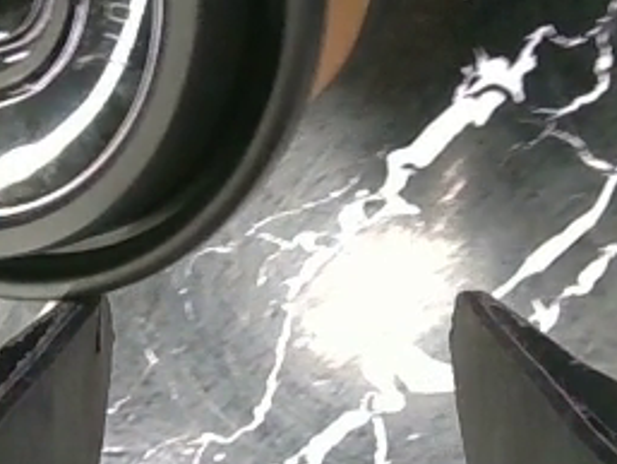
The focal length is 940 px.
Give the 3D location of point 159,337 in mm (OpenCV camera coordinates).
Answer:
(-39, 27, 246)

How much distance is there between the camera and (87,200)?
120mm

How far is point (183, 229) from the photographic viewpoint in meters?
0.129

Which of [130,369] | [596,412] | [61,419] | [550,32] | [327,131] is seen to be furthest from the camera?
[130,369]

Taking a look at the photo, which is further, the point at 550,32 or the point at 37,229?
the point at 550,32

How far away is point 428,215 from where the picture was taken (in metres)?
0.215

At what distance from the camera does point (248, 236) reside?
230 millimetres

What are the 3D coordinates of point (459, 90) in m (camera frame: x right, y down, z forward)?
(0.033, -0.031, 0.205)

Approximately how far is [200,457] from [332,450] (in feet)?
0.122

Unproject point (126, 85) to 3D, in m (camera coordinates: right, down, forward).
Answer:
(-0.022, -0.018, 0.114)

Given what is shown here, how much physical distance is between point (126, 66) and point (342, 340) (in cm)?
12.9

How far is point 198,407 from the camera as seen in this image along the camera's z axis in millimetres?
248

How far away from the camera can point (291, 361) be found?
236mm

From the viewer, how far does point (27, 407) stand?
10.3 cm

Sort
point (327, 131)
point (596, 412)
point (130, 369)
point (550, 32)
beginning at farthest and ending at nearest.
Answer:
point (130, 369), point (327, 131), point (550, 32), point (596, 412)

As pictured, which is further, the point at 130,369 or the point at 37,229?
the point at 130,369

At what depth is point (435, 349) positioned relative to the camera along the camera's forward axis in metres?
0.223

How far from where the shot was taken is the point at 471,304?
0.141 metres

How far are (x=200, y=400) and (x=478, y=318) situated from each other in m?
0.130

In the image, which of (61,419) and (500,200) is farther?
(500,200)

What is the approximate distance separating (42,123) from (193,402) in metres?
0.140
